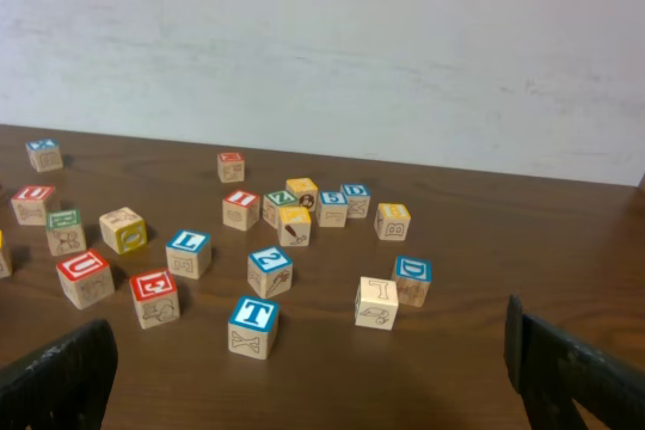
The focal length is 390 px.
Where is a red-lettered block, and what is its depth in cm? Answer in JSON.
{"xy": [153, 286], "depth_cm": 29.7}
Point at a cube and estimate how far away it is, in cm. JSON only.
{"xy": [252, 327], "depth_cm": 27.2}
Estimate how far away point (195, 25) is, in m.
0.530
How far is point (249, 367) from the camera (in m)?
0.280
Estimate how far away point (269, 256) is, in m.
0.340
